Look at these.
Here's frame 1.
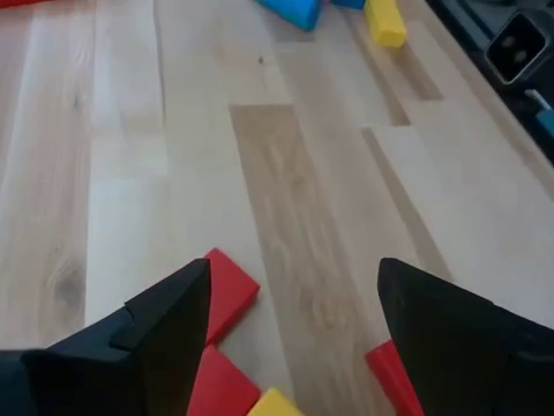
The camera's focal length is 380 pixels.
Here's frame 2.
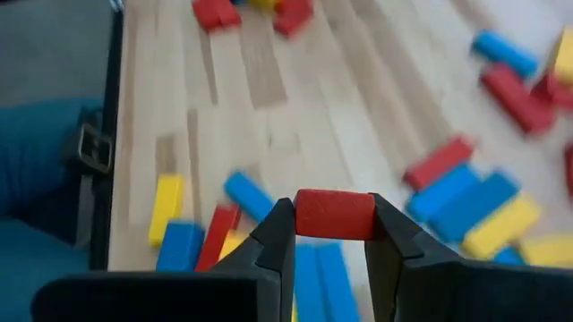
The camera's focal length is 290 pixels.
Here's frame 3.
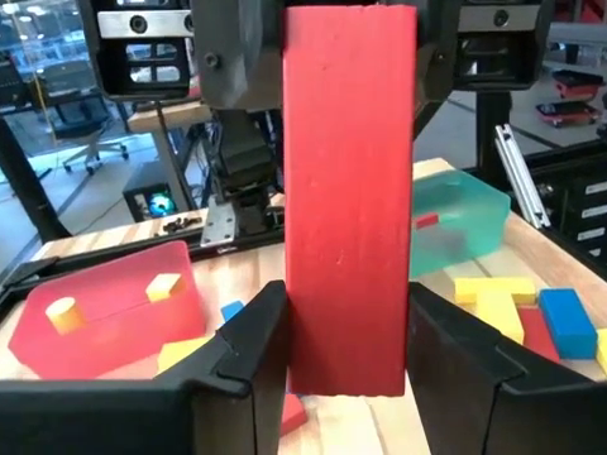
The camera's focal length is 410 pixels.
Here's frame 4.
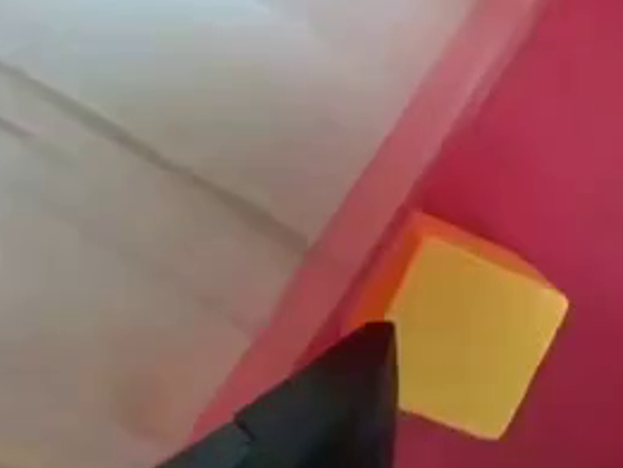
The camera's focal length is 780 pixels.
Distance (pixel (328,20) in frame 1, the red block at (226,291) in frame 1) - 11.0 inches
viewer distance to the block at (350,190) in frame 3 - 3.8 inches
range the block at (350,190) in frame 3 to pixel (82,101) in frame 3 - 167.4 inches
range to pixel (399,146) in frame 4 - 6.0 inches
